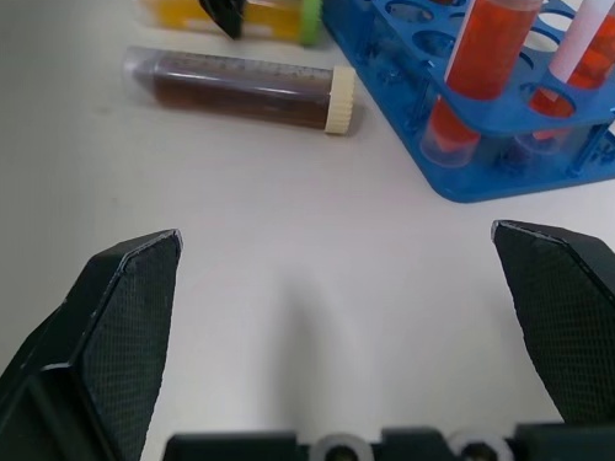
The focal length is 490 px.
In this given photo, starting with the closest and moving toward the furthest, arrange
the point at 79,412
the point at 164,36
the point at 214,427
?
the point at 79,412
the point at 214,427
the point at 164,36

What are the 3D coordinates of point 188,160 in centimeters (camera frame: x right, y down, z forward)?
(-5.4, -3.2, 22.1)

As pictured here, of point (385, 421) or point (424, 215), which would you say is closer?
point (385, 421)

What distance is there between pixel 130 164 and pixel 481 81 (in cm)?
15.7

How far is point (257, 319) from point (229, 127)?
0.360ft

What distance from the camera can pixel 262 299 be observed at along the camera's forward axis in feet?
0.582

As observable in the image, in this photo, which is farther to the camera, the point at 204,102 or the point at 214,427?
the point at 204,102

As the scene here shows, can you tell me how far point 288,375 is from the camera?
160mm

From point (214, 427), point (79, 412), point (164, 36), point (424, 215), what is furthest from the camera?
point (164, 36)

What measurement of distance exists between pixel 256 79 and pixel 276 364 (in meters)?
0.139

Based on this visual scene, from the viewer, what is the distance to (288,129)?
0.810 ft

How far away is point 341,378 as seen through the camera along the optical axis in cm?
16.2

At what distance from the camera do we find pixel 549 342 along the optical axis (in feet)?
0.275

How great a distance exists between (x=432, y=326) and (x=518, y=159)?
0.387 feet

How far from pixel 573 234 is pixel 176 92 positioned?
0.198 metres

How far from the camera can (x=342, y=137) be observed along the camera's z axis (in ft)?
0.819

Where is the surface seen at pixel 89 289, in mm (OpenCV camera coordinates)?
(-31, 8, 68)

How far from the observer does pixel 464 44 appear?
0.207m

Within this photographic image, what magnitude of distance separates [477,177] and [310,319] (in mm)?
118

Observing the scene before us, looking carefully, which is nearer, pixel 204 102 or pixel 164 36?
pixel 204 102

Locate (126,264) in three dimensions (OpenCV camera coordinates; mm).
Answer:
(-28, 5, 75)

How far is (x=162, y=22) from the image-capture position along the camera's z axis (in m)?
0.290

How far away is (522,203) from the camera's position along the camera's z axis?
0.238 m
